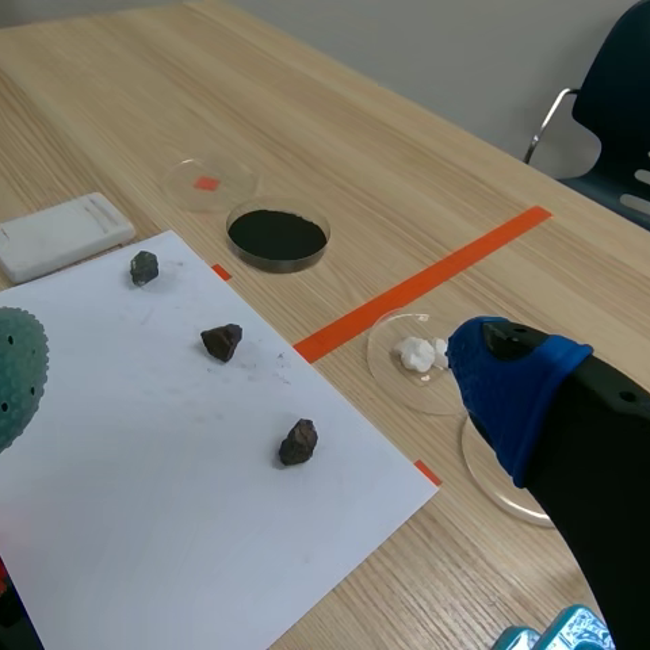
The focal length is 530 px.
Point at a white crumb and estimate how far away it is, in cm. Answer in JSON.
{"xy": [416, 351], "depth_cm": 37.3}
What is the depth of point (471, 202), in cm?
53.6
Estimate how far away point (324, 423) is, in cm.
34.2
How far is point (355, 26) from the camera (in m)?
1.120
